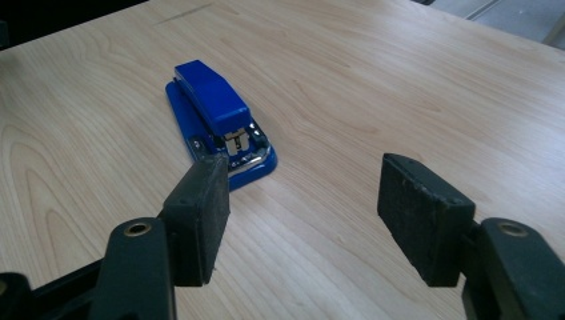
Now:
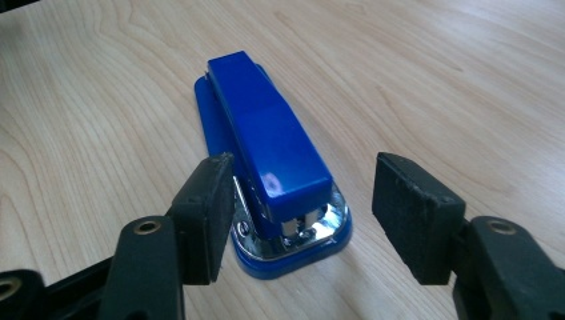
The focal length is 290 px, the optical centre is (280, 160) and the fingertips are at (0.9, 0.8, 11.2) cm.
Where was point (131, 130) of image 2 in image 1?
[120, 120]
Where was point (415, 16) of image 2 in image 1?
[320, 35]
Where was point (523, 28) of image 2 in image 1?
[392, 40]
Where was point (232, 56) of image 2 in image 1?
[191, 63]
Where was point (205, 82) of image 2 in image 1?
[174, 84]
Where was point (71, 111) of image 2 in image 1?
[71, 113]
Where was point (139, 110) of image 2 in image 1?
[125, 108]
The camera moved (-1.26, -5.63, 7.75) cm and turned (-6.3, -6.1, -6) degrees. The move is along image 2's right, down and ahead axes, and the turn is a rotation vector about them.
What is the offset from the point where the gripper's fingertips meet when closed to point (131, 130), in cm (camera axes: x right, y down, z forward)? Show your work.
Same point in image 1: (120, 120)
Lens distortion: small
With the camera's turn undone = (120, 120) rotated by (6.3, 6.1, 6) degrees = (161, 75)
Disparity in y = 75 − 130 = -55 px
Pixels from centre = 75 − 160 = -85 px
Depth = (focal length × move down − pixels from centre × move ahead) / disparity = (290 × (-5.63) − (-85) × 7.75) / (-55) = (-1632.7 − (-658.75)) / (-55) = -973.95 / (-55) = 17.7 cm
Right of the camera = (x − centre x) × depth / focal length = (131 − 280) × 17.7 / 290 = -9.1 cm
Down from the camera = (y − centre y) × depth / focal length = (130 − 160) × 17.7 / 290 = -1.8 cm
Offset = (right, down, depth) − fingertips = (-9.1, -1.8, 17.7) − (0.9, 0.8, 11.2) = (-10.0, -2.6, 6.5) cm
Would closing now pinch that exact spot? no
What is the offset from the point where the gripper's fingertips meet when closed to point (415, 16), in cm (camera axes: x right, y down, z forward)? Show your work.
Same point in image 1: (320, 35)
Lens distortion: small
With the camera's turn undone = (320, 35) rotated by (6.3, 6.1, 6) degrees = (371, -1)
Disparity in x = 371 − 415 = -44 px
Pixels from centre = 371 − 280 = 91 px
Depth = (focal length × move right − pixels from centre × move ahead) / disparity = (290 × (-1.26) − 91 × 7.75) / (-44) = (-365.4 − 705.25) / (-44) = -1070.65 / (-44) = 24.3 cm
Right of the camera ≈ 11.4 cm
Down from the camera ≈ -12.2 cm
Offset = (right, down, depth) − fingertips = (11.4, -12.2, 24.3) − (0.9, 0.8, 11.2) = (10.5, -13.0, 13.1) cm
Would closing now pinch that exact spot? no
